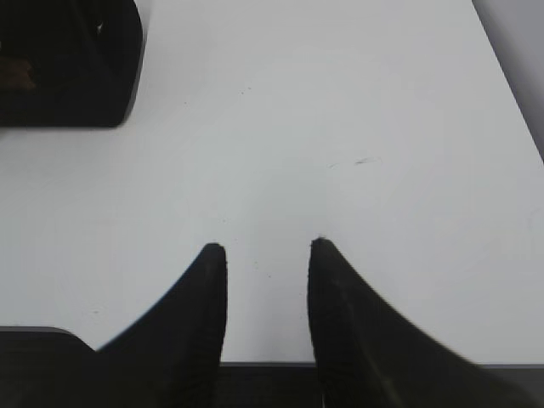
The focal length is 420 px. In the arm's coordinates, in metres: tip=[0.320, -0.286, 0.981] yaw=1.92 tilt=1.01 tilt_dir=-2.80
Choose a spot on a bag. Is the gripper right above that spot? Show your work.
Bag: at (69, 69)
Spot straight below the gripper: (263, 387)
Error right in the image ≈ -0.171 m
Error up in the image ≈ 0.250 m
Image right, in the arm's axes = (cos(yaw), sin(yaw)) = (cos(1.92), sin(1.92)) = (-0.342, 0.940)
Image up, in the arm's axes = (-sin(yaw), cos(yaw)) = (-0.940, -0.342)
Move = error right * image right + error up * image up = -0.171 * (-0.342, 0.940) + 0.250 * (-0.940, -0.342) = (-0.177, -0.246) m
New position = tip + move = (0.320, -0.286) + (-0.177, -0.246) = (0.143, -0.532) m
Distance to move = sqrt((-0.177)^2 + (-0.246)^2) = 0.303 m
Lined up (within 0.02 m)? 0.303 >= 0.02, so no
